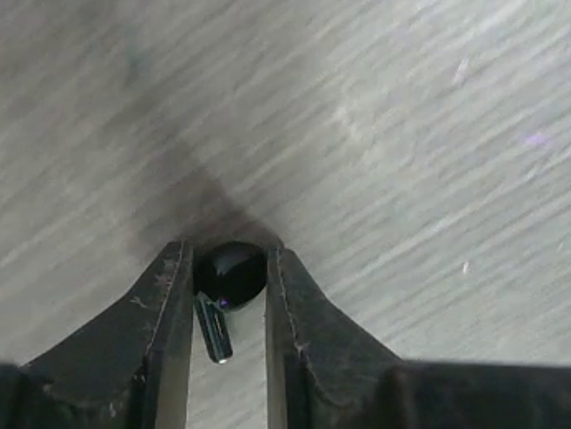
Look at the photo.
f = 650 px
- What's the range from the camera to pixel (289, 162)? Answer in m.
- I'd estimate 0.139 m.
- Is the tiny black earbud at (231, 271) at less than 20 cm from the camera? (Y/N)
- Y
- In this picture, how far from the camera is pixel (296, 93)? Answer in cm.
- It's 13.2 cm away.
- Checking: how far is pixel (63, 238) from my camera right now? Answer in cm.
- Looks like 14.4 cm.
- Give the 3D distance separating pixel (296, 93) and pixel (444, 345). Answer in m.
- The distance is about 0.075 m.
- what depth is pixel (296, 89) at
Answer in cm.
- Approximately 13.2 cm.
